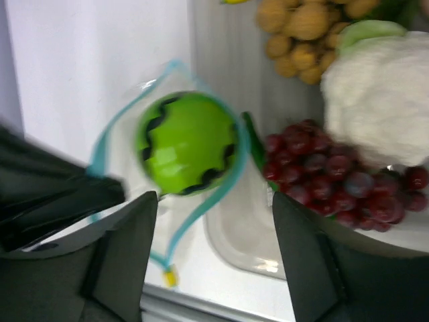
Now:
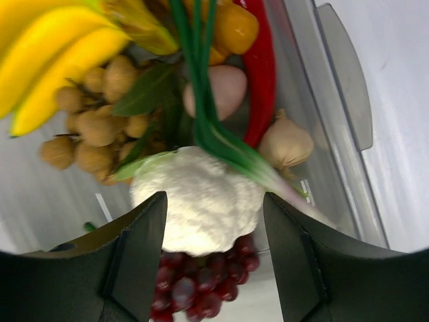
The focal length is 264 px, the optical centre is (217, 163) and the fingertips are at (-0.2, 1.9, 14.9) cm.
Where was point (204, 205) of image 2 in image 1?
out of view
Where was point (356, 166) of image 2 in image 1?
out of view
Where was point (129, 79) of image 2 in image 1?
out of view
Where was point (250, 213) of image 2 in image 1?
out of view
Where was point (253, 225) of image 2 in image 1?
out of view
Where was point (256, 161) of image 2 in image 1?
out of view
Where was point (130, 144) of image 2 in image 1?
[345, 24]
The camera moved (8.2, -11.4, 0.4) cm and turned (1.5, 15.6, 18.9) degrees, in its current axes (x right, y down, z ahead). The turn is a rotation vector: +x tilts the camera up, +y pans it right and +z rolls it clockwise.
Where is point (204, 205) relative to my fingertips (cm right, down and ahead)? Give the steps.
In image 1: out of view, so can't triangulate
Depth by eye ≈ 20.1 cm
Right of the camera = (x − centre x) × depth ÷ focal length = (204 − 217) × 20.1 ÷ 264 = -1.0 cm
Down from the camera = (y − centre y) × depth ÷ focal length = (205 − 163) × 20.1 ÷ 264 = 3.2 cm
Offset = (right, down, depth) − fingertips = (-1.0, 3.2, 20.1) − (-0.2, 1.9, 14.9) = (-0.8, 1.3, 5.2) cm
Would the fingertips close on that exact spot? no
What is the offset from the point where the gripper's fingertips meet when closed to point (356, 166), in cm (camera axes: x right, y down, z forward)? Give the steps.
In image 1: out of view, so can't triangulate
Depth by eye ≈ 16.8 cm
Right of the camera ≈ 9.0 cm
Down from the camera ≈ 0.2 cm
Offset = (right, down, depth) − fingertips = (9.0, 0.2, 16.8) − (-0.2, 1.9, 14.9) = (9.2, -1.7, 1.9) cm
Would the fingertips close on that exact spot? no
